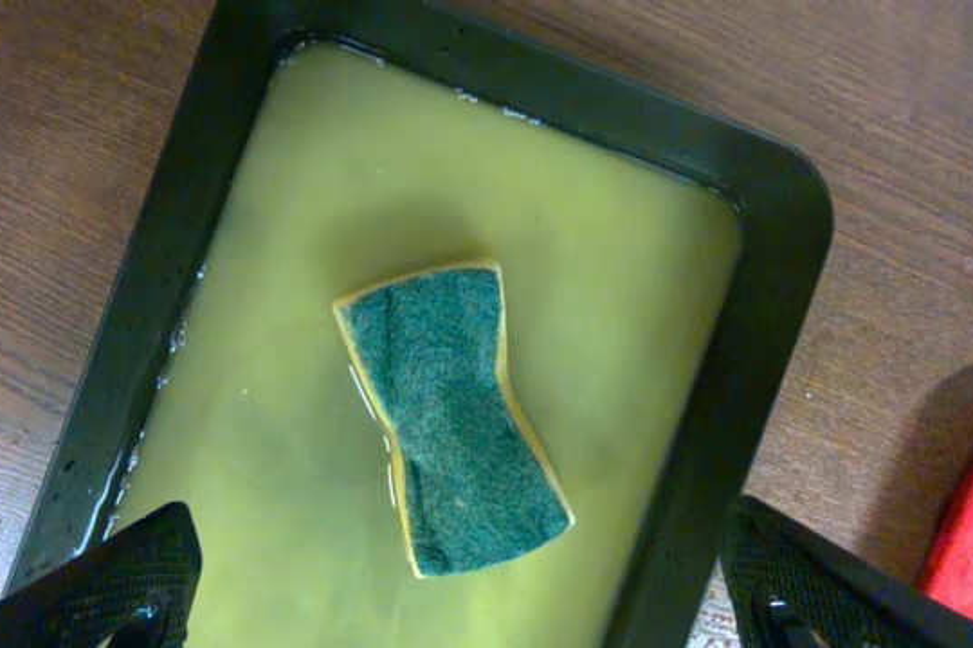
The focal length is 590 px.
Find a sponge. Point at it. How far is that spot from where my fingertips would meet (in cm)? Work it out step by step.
Where the fingertips would meet: pixel (459, 532), depth ≈ 9.5 cm
Sponge: pixel (481, 503), depth ≈ 17.4 cm
Ahead = object depth - fingertip depth = 17.4 - 9.5 = 7.9 cm
Right of the fingertips ≈ 0.6 cm
Down from the fingertips ≈ 1.9 cm
Distance = √(ahead² + right² + down²) = √(7.9² + 0.6² + 1.9²) = 8.1 cm
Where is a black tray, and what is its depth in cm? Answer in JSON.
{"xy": [481, 60], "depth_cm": 18.7}
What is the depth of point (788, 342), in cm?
17.2
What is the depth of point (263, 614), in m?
0.199
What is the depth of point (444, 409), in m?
0.171
